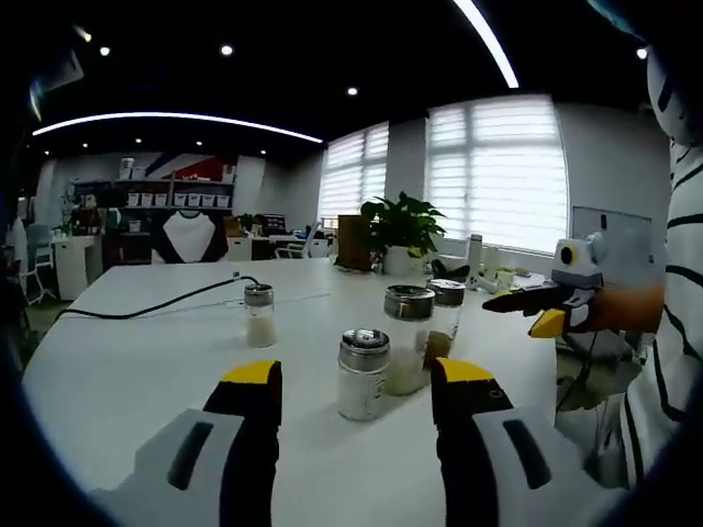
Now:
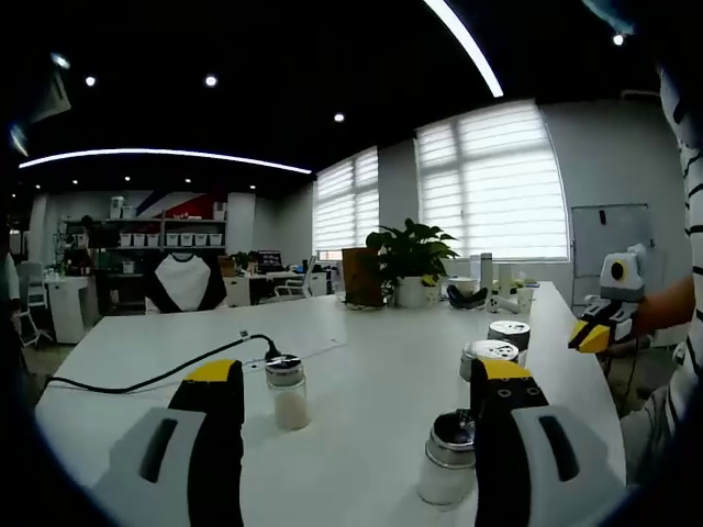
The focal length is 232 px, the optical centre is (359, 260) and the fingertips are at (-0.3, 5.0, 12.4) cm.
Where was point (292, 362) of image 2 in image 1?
[265, 287]
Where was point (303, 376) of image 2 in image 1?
[272, 301]
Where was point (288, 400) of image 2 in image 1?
[257, 319]
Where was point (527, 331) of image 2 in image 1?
[461, 288]
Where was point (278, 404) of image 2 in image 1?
[249, 322]
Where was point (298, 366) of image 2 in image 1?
[268, 290]
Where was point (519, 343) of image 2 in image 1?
[451, 296]
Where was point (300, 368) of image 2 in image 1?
[270, 292]
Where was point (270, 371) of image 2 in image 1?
[246, 293]
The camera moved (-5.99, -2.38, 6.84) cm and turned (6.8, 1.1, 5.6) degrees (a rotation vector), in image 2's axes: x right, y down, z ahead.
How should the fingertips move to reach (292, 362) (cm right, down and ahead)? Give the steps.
In image 1: (265, 287)
Lens distortion: too large to triangulate
Depth ≈ 23.3 cm
Right of the camera ≈ -7.4 cm
Down from the camera ≈ 11.3 cm
Offset = (right, down, depth) − fingertips = (-7.4, 11.3, 23.3) − (-0.3, 5.0, 12.4) = (-7.1, 6.3, 10.9) cm
If I closed now, would that point be between the fingertips? no
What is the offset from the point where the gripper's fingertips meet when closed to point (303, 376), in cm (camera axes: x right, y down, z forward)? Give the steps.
In image 1: (272, 301)
Lens distortion: too large to triangulate
Depth ≈ 23.4 cm
Right of the camera ≈ -6.3 cm
Down from the camera ≈ 13.0 cm
Offset = (right, down, depth) − fingertips = (-6.3, 13.0, 23.4) − (-0.3, 5.0, 12.4) = (-6.0, 8.0, 11.0) cm
If I closed now, would that point be between the fingertips? no
